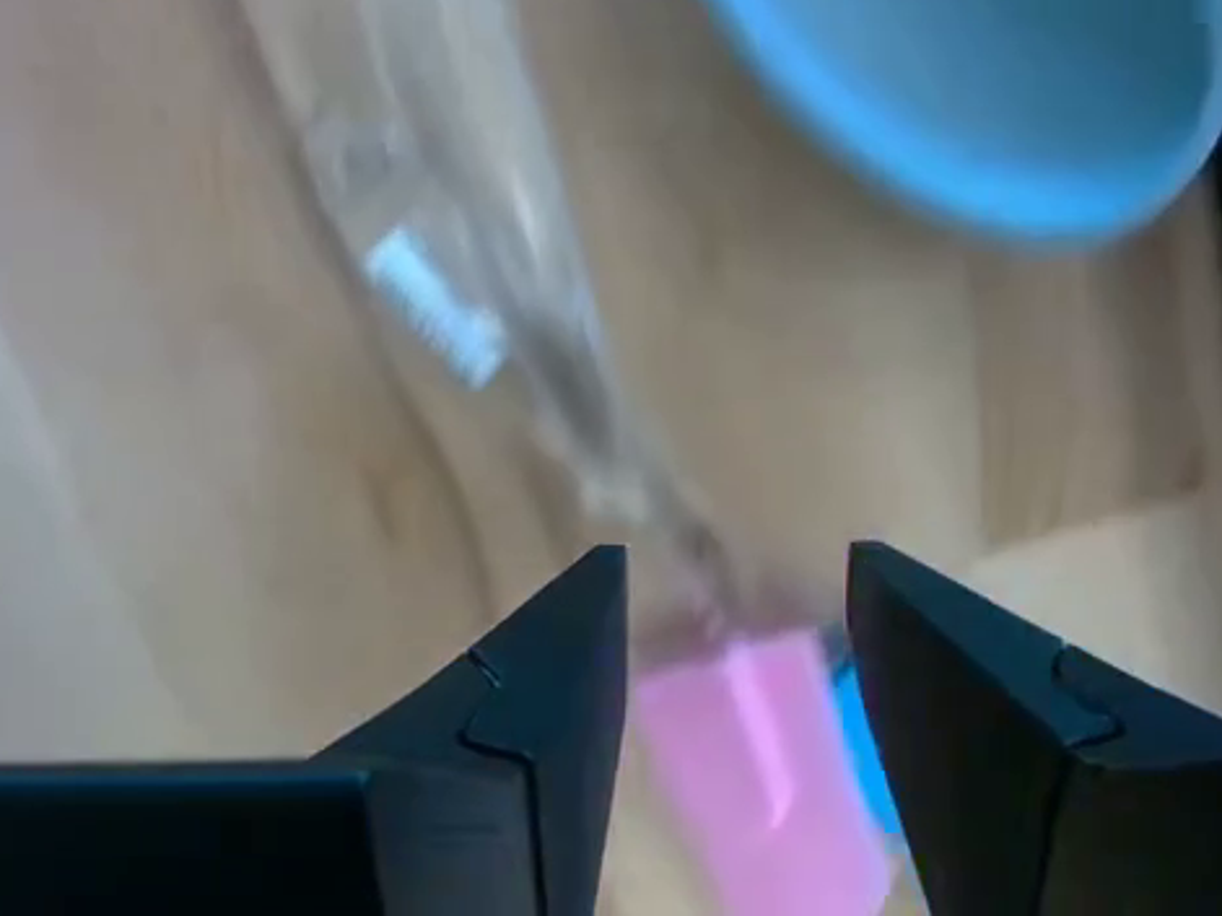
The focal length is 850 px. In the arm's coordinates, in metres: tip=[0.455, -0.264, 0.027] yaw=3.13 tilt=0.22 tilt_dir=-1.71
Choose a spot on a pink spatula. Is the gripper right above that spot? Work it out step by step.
Pink spatula: pixel (730, 735)
Spot straight below the gripper: (734, 532)
Offset right in the picture ≈ -0.001 m
Offset up in the picture ≈ -0.031 m
Picture right, in the arm's axes = (cos(yaw), sin(yaw)) = (cos(3.13), sin(3.13)) = (-1.000, 0.012)
Picture up, in the arm's axes = (-sin(yaw), cos(yaw)) = (-0.012, -1.000)
Move = offset right · picture right + offset up · picture up = -0.001 · (-1.000, 0.012) + (-0.031) · (-0.012, -1.000) = (0.001, 0.031) m
New position = tip + move = (0.455, -0.264) + (0.001, 0.031) = (0.456, -0.233) m
Length of the move = √(0.001² + 0.031²) = 0.031 m
Lined up (within 0.02 m)? 0.031 ≥ 0.02, so no
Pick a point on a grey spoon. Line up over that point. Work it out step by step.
Grey spoon: pixel (527, 237)
Spot straight below the gripper: (734, 532)
Offset right in the picture ≈ -0.032 m
Offset up in the picture ≈ 0.047 m
Picture right, in the arm's axes = (cos(yaw), sin(yaw)) = (cos(3.13), sin(3.13)) = (-1.000, 0.012)
Picture up, in the arm's axes = (-sin(yaw), cos(yaw)) = (-0.012, -1.000)
Move = offset right · picture right + offset up · picture up = -0.032 · (-1.000, 0.012) + 0.047 · (-0.012, -1.000) = (0.031, -0.047) m
New position = tip + move = (0.455, -0.264) + (0.031, -0.047) = (0.486, -0.311) m
Length of the move = √(0.031² + (-0.047)²) = 0.056 m
Lined up to begin with (within 0.02 m)? 0.056 ≥ 0.02, so no
